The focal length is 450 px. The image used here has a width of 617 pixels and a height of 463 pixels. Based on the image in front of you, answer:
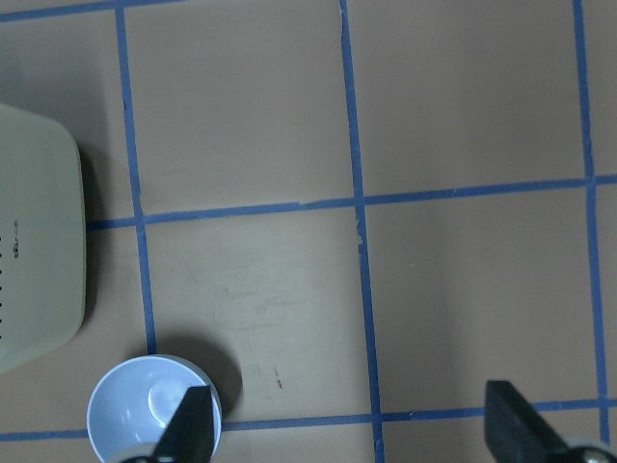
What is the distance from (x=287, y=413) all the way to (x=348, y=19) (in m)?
0.424

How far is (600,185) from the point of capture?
460mm

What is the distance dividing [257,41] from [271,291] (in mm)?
265

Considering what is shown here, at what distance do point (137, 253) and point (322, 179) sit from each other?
0.216 meters

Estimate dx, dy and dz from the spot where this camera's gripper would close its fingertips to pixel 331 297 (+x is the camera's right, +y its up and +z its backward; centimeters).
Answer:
(0.9, -1.1, -31.9)

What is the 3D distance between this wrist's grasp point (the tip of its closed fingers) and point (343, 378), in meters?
0.337

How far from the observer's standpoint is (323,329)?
481 millimetres

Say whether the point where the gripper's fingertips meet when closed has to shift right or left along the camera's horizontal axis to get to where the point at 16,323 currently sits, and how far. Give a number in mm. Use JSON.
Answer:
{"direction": "left", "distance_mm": 261}

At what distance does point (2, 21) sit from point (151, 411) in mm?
454

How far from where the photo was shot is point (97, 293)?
0.491m

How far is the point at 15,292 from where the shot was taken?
0.374 m

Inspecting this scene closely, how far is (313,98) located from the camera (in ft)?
1.545

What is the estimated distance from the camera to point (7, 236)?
1.197ft

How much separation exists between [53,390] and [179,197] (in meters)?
0.260

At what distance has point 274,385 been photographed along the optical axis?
48.6 cm

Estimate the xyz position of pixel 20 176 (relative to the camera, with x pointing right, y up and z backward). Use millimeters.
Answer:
(-249, 49, -383)

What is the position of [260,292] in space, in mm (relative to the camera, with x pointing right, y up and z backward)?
(-54, -64, -482)

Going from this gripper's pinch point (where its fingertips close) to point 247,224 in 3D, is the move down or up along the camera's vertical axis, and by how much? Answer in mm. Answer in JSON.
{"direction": "up", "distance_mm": 67}

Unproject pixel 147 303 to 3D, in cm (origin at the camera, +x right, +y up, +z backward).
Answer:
(-17.9, -7.7, -48.9)

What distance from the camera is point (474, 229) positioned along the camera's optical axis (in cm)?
46.8

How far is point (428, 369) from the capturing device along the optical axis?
477 mm

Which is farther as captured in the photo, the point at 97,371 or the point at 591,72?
the point at 97,371

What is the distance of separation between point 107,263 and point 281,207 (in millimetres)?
201
